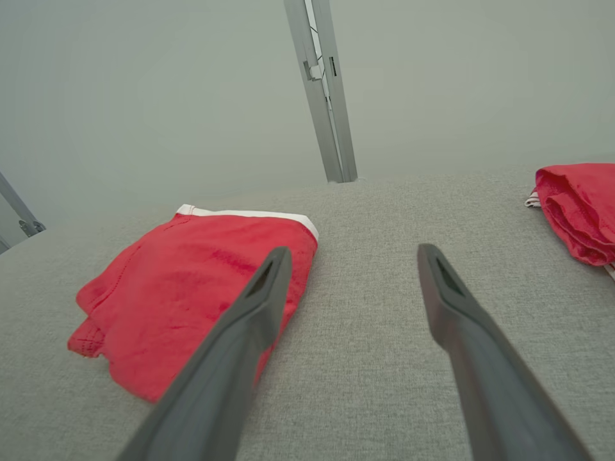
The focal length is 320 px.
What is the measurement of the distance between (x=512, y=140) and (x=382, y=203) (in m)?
0.450

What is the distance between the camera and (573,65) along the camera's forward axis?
1.676 ft

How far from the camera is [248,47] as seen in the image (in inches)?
25.14

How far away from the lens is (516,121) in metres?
0.586

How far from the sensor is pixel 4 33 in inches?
29.23

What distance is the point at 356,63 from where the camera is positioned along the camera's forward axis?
606mm

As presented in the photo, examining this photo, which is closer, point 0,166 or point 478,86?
point 478,86

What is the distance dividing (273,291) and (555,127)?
0.732 meters

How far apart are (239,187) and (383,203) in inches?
21.56

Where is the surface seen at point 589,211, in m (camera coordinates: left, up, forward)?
(-0.216, 0.015, 0.217)

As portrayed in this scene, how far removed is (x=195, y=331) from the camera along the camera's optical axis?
204 mm

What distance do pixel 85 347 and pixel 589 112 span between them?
0.824 meters

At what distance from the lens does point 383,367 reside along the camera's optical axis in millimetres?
190

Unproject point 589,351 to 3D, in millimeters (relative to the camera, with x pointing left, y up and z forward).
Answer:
(-163, -70, 163)

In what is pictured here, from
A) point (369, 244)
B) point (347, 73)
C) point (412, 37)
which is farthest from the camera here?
point (347, 73)

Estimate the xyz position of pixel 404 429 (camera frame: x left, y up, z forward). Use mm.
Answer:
(-51, -105, 161)

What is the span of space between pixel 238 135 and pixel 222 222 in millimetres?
524

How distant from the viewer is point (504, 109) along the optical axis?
0.581 meters

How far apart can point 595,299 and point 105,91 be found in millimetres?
949

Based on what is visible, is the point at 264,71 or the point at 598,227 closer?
the point at 598,227

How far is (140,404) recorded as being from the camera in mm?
217

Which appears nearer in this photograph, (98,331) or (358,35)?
(98,331)

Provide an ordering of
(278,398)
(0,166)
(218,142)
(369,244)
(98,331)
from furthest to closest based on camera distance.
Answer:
(0,166)
(218,142)
(369,244)
(98,331)
(278,398)
